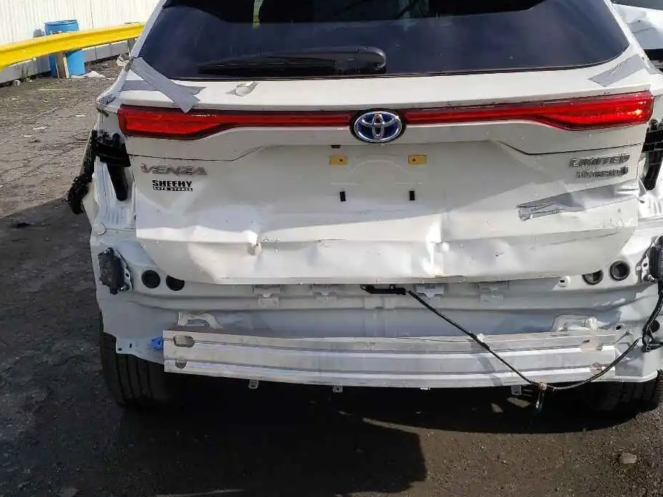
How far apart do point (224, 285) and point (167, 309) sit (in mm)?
296

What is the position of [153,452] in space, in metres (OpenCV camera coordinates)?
(-0.71, 0.81, 3.58)

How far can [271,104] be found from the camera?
2750mm

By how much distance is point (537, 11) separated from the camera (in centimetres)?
313

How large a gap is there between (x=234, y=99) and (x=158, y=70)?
1.38ft

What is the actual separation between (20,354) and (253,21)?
90.3 inches

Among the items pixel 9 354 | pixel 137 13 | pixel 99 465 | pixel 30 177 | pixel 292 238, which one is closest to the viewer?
pixel 292 238

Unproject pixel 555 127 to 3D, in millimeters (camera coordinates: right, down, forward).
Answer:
(695, -376, 2769)

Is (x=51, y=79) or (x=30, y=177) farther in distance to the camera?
(x=51, y=79)

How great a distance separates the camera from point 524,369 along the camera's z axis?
9.47ft

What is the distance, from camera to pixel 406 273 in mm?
2830

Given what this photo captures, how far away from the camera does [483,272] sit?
2838mm

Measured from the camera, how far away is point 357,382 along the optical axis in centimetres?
291

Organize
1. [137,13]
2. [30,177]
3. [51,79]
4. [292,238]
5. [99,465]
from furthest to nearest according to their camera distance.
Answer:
[137,13]
[51,79]
[30,177]
[99,465]
[292,238]

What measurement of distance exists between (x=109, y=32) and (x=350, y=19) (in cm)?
1583

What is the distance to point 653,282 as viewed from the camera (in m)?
3.00

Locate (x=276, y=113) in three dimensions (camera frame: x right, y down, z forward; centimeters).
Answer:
(-17, -42, 275)

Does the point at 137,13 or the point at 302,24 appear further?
the point at 137,13

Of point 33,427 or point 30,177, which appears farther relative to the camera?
point 30,177

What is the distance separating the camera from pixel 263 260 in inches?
113

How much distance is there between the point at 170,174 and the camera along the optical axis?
2.91 meters

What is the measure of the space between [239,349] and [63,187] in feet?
18.1

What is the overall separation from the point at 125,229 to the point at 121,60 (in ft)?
3.35
